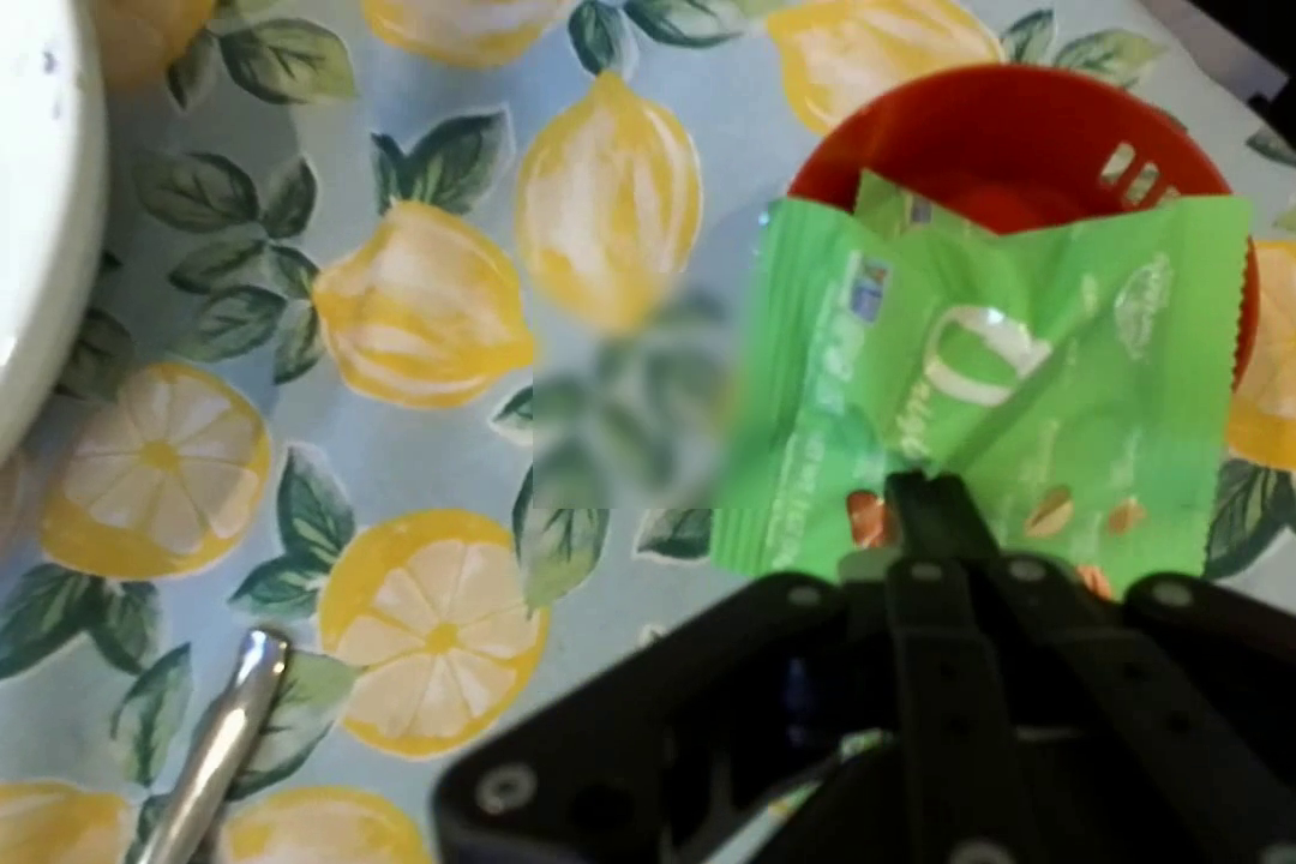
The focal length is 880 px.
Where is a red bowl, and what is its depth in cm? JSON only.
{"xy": [1021, 126], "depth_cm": 25.2}
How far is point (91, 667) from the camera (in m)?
0.286
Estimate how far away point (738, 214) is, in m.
0.307
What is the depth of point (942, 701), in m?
0.092
